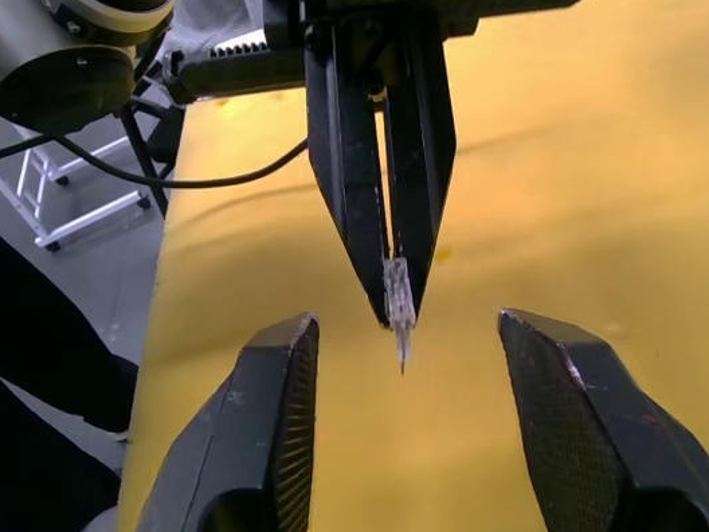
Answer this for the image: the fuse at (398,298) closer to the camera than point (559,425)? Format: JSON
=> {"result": false}
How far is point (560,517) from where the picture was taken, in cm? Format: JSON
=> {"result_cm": 7.4}
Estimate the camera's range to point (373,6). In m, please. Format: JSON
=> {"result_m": 0.117}
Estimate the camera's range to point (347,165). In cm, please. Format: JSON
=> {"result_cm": 11.2}
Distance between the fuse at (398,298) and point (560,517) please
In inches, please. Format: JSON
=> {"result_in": 1.8}
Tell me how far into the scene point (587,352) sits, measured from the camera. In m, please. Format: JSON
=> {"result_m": 0.073}
